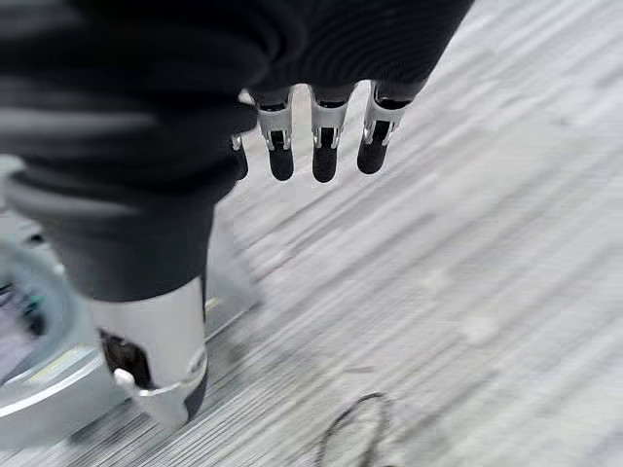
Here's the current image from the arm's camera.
What distance is the point at x=579, y=128 from the camera at? No need to be exact.
about 62cm
distance the point at x=489, y=332 and the point at x=458, y=76
No need to be exact.
about 62cm
Straight-line distance, the point at x=197, y=121 to the point at x=334, y=210? No need to be exact.
about 66cm
